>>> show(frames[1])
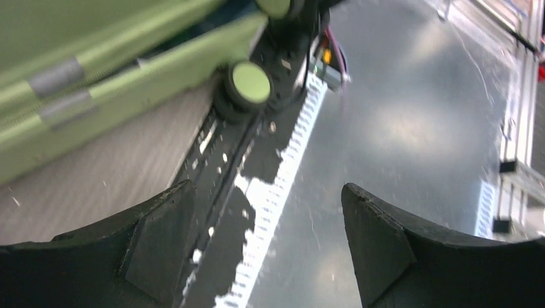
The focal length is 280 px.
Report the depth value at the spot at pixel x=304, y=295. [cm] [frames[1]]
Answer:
33.4
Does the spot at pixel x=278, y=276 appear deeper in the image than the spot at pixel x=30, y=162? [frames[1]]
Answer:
yes
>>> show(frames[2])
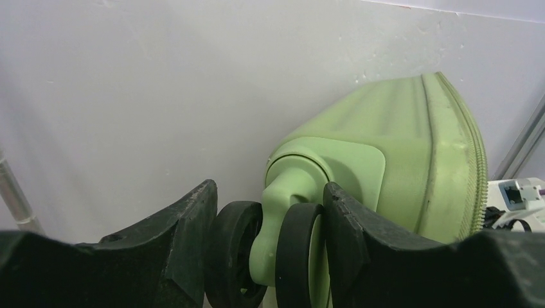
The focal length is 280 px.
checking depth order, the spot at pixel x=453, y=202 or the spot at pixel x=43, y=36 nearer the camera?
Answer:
spot at pixel x=453, y=202
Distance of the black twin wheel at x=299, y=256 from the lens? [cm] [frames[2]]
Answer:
10.4
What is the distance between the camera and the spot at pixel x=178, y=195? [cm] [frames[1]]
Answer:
12.3
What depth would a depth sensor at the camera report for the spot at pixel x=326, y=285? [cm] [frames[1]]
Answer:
34.7
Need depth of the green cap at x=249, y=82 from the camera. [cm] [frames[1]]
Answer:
29.6
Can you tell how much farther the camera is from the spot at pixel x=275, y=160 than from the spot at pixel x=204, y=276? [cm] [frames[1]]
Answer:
5.5
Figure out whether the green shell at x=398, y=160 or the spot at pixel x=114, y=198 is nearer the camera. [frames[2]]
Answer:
green shell at x=398, y=160
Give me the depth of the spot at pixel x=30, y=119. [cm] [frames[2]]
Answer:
37.7
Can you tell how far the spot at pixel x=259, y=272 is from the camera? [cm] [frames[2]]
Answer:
11.7
